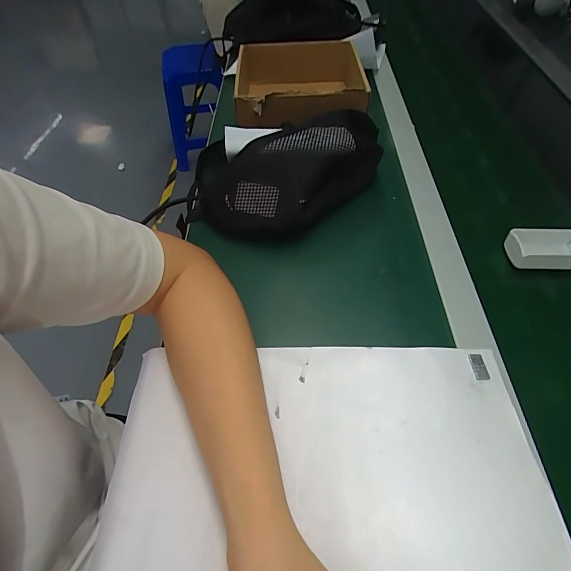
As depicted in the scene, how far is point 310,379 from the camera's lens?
33.3 centimetres

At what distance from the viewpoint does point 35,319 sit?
24.9 cm

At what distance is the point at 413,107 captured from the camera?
3.304 ft

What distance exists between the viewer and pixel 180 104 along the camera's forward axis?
2.15 m

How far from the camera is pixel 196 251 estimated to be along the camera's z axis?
1.134 ft

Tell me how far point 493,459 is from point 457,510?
5.1 centimetres

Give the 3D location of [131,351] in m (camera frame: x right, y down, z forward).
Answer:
(-0.517, 0.223, 1.194)

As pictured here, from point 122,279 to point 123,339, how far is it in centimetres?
105.7

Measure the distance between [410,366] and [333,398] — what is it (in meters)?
0.08

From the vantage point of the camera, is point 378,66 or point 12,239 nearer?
point 12,239

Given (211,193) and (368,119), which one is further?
(368,119)

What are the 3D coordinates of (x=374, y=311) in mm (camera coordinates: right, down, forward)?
(122, 36, 487)

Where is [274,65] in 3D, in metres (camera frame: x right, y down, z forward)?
(-0.021, -0.410, 0.664)

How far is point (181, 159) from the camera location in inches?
77.46

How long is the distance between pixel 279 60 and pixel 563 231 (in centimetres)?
53.5

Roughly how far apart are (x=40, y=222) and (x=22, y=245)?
0.062 feet

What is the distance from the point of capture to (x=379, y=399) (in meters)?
0.32

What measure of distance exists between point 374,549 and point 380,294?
29.0 centimetres

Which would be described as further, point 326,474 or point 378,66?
point 378,66

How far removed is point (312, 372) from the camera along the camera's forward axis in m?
0.34

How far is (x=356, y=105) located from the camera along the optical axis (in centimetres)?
50.4

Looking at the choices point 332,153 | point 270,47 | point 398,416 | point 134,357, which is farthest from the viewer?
point 134,357

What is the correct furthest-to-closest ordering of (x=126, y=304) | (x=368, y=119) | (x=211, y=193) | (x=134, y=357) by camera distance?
1. (x=134, y=357)
2. (x=368, y=119)
3. (x=211, y=193)
4. (x=126, y=304)
